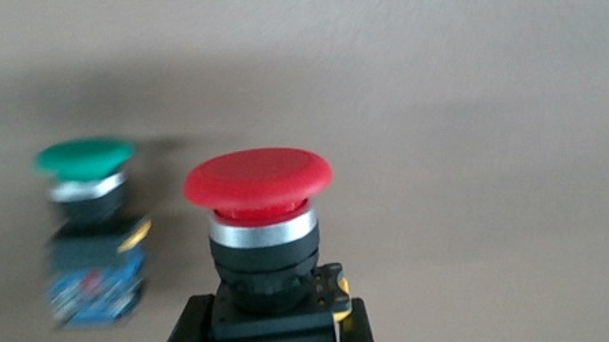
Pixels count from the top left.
Q: Can you confirm whether the red button at 260,187 is wider than 2cm? (Y/N)
A: Y
Q: Relative to the red button at 260,187, which way is the green-capped button at 82,160 in the photo: right or left?
A: Left
Q: Relative to where the green-capped button at 82,160 is, is the red button at 260,187 farther from the lens or closer to it?
A: Closer
